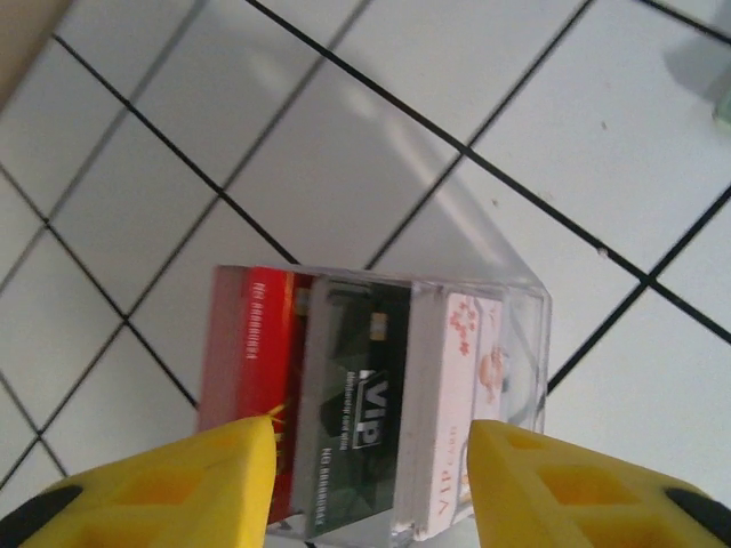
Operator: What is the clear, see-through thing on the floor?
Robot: It is a clear plastic holder with stacks of cards in it.
Operator: From this vantage point, how far off is the spot at x=246, y=355 (centimeters)? Digits only.
Robot: 15.9
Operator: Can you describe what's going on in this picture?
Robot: Two yellow gripper fingers are reaching toward a clear plastic holder filled with stacks of red, dark and pale cards. The holder rests on a surface of white tiles with dark lines between them.
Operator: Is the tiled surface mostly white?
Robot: Yes, the tiles are white with dark lines between them.
